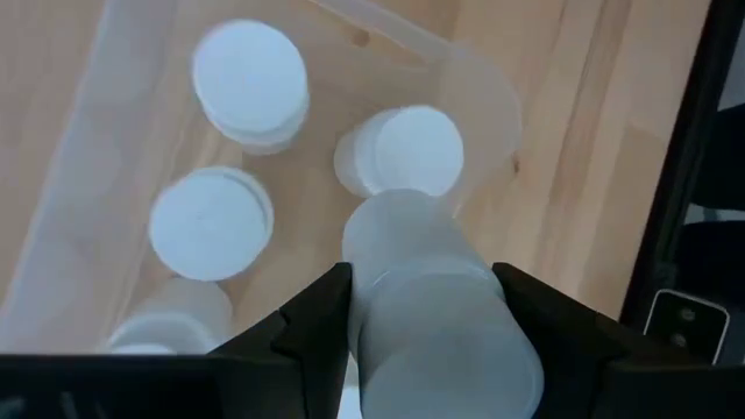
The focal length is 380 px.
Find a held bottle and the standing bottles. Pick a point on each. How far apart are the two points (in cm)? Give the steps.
Held bottle: at (431, 314), depth ≈ 7.0 cm
Standing bottles: at (210, 221), depth ≈ 12.0 cm
Offset in the image plane ≈ 6.5 cm
Depth offset = 12.0 − 7.0 = 5.0 cm
Total distance = √(offset in the image plane² + depth offset²) = √(6.5² + 5.0²) = 8.2 cm
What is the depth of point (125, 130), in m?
0.179
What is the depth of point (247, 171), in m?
0.196
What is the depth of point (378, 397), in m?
0.068
